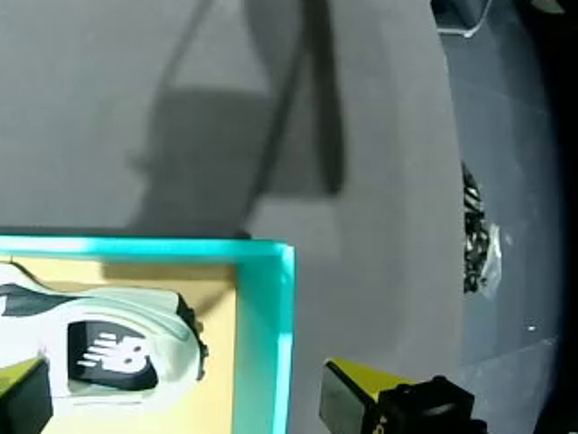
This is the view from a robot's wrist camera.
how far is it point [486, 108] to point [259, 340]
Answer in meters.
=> about 1.73 meters
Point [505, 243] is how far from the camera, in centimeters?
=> about 154 centimeters
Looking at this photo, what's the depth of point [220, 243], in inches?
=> about 8 inches
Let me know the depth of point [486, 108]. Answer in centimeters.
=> about 156 centimeters
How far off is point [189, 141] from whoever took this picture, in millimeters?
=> about 340 millimeters
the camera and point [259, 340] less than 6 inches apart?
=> no
